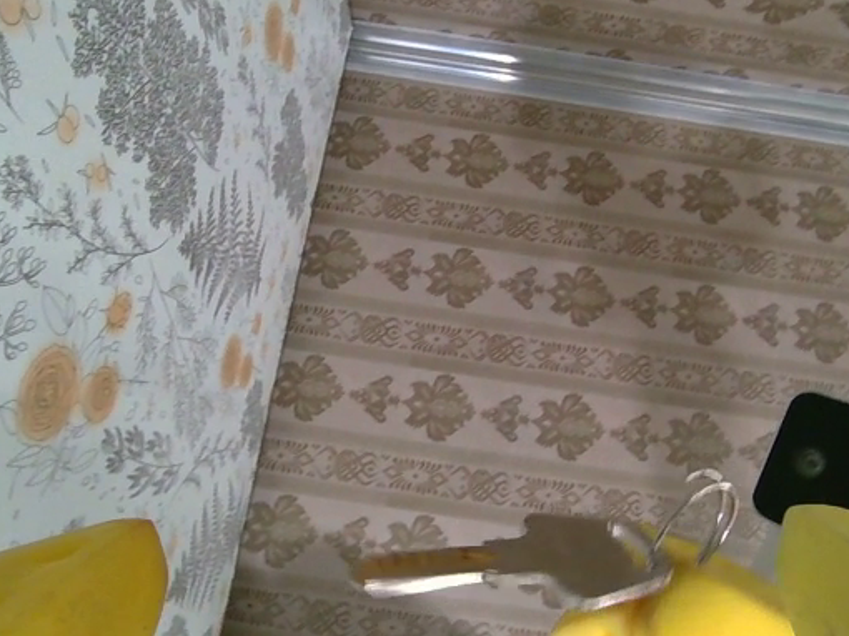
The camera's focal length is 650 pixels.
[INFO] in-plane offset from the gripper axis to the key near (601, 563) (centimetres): 2.7 right and 2.9 down
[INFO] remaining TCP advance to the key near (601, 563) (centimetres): 2.3
